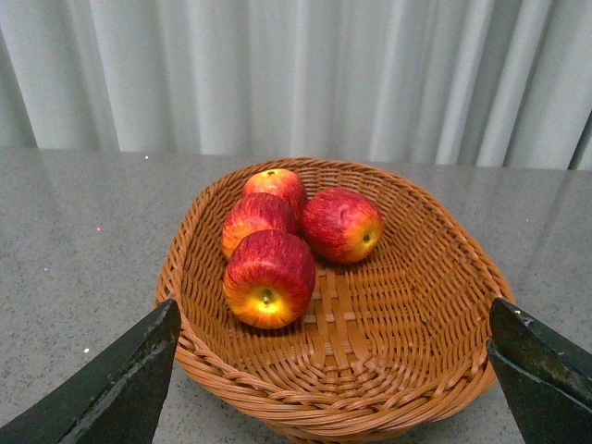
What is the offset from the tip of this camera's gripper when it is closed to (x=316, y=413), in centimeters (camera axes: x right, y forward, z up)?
(0.0, 5.9, -6.0)

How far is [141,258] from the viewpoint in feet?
1.231

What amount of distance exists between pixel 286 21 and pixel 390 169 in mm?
288

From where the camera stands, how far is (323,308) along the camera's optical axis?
1.002 ft

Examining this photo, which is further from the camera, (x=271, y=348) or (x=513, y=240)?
(x=513, y=240)

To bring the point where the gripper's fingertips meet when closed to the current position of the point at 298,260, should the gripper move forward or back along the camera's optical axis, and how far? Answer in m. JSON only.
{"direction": "forward", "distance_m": 0.154}

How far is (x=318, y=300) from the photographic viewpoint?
1.033 ft

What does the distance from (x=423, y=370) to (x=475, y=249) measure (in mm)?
104

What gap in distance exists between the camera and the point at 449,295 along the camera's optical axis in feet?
0.922

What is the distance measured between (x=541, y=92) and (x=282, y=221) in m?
0.560

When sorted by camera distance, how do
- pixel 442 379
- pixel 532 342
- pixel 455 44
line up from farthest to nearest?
pixel 455 44
pixel 442 379
pixel 532 342

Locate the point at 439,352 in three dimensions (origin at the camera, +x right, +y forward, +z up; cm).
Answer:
(10.0, 25.3, -8.7)

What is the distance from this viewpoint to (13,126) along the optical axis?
66.4cm

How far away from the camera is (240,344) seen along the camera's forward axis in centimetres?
26.5

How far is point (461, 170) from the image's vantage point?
63.0cm

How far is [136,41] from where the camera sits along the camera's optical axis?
0.589 metres

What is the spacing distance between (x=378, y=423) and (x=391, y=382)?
8.9 cm

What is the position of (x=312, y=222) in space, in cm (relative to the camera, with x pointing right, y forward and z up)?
(1.5, 33.9, 0.5)

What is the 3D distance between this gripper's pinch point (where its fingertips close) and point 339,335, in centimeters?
18.8

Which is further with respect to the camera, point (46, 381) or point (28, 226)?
point (28, 226)

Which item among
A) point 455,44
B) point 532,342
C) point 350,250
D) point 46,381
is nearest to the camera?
point 532,342

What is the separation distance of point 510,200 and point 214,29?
51.2 centimetres

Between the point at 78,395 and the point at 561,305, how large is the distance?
15.41 inches

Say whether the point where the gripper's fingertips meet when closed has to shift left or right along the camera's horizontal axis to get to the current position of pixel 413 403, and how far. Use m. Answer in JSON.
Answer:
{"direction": "right", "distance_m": 0.044}

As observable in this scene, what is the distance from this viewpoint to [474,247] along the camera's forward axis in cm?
28.8

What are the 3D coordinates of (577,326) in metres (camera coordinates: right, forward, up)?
(0.240, 0.311, -0.085)

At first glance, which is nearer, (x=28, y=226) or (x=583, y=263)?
(x=583, y=263)
